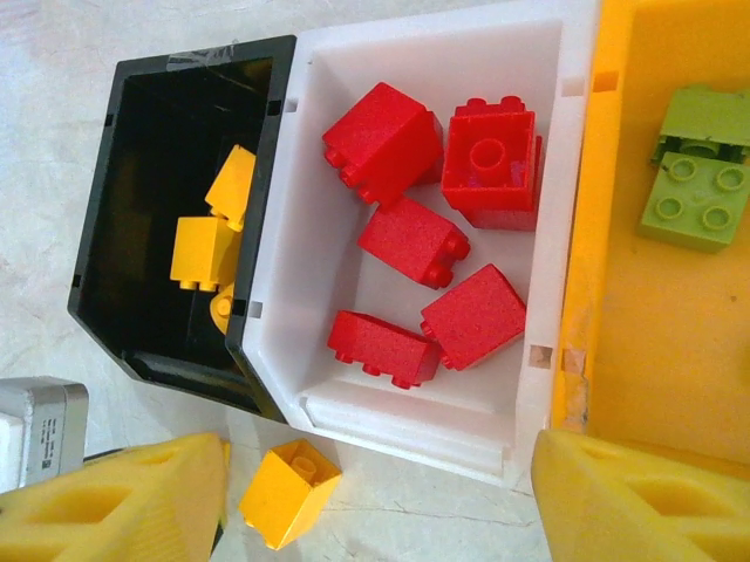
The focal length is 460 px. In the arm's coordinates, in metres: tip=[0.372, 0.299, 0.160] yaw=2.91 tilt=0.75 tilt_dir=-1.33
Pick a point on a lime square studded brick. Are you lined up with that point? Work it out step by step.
Lime square studded brick: at (699, 193)
Going straight down, the gripper lands at: (492, 408)
Offset right in the image: about 0.088 m
Offset up in the image: about 0.082 m
Image right, in the arm's axes = (cos(yaw), sin(yaw)) = (cos(2.91), sin(2.91)) = (-0.973, 0.230)
Image up, in the arm's axes = (-sin(yaw), cos(yaw)) = (-0.230, -0.973)
Move = offset right * image right + offset up * image up = 0.088 * (-0.973, 0.230) + 0.082 * (-0.230, -0.973) = (-0.104, -0.060) m
Target = tip + move = (0.372, 0.299) + (-0.104, -0.060) = (0.268, 0.239) m
Distance to move = sqrt((-0.104)^2 + (-0.060)^2) = 0.120 m
Lined up (within 0.02 m)? 0.120 >= 0.02, so no
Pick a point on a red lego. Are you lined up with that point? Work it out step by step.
Red lego: at (477, 316)
Going straight down, the gripper lands at: (492, 408)
Offset right in the image: about 0.001 m
Offset up in the image: about 0.039 m
Image right, in the arm's axes = (cos(yaw), sin(yaw)) = (cos(2.91), sin(2.91)) = (-0.973, 0.230)
Image up, in the arm's axes = (-sin(yaw), cos(yaw)) = (-0.230, -0.973)
Move = offset right * image right + offset up * image up = 0.001 * (-0.973, 0.230) + 0.039 * (-0.230, -0.973) = (-0.010, -0.038) m
Target = tip + move = (0.372, 0.299) + (-0.010, -0.038) = (0.362, 0.261) m
Distance to move = sqrt((-0.010)^2 + (-0.038)^2) = 0.039 m
Lined up (within 0.02 m)? 0.039 >= 0.02, so no
